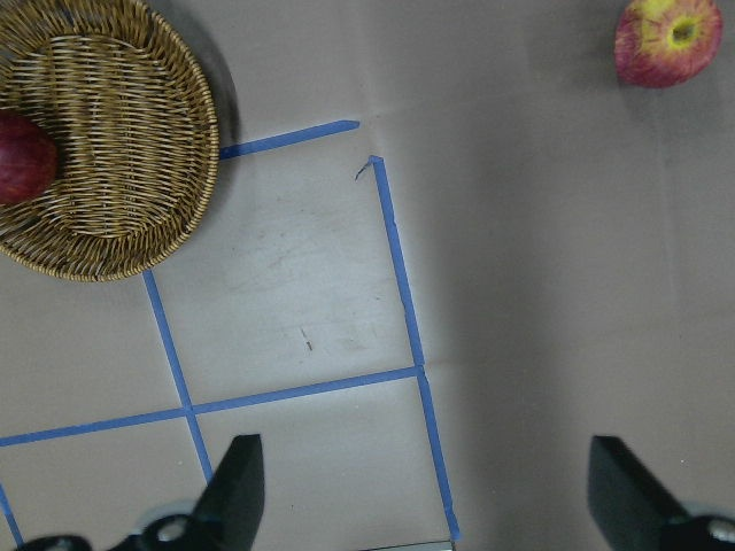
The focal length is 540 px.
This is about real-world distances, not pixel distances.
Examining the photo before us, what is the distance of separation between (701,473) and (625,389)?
0.12 m

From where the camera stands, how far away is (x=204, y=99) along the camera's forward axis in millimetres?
432

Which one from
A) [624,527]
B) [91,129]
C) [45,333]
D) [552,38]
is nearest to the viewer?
[624,527]

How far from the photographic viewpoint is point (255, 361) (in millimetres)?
523

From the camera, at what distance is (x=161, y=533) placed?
99 millimetres

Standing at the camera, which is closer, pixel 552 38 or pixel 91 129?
pixel 552 38

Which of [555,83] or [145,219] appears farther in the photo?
[145,219]

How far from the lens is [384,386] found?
0.52 m

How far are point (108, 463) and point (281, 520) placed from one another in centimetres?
19.1

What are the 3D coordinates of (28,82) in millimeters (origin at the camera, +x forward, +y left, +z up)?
(465, 305, 168)

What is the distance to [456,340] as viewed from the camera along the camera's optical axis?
1.654 feet

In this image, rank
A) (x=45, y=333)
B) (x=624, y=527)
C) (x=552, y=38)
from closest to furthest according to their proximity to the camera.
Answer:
(x=624, y=527) → (x=552, y=38) → (x=45, y=333)

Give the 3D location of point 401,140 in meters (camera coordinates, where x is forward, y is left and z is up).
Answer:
(0.465, -0.021, 0.116)

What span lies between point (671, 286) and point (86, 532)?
64.9 centimetres

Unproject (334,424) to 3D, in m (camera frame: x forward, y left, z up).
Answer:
(0.533, 0.042, -0.149)

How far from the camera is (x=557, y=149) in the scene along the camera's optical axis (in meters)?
0.46

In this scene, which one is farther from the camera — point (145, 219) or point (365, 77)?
point (145, 219)

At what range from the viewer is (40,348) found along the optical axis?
1.747 ft

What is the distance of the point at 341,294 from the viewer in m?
0.50

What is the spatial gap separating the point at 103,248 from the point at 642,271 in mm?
488

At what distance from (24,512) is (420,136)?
1.907ft

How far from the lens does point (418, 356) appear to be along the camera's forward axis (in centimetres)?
51.0
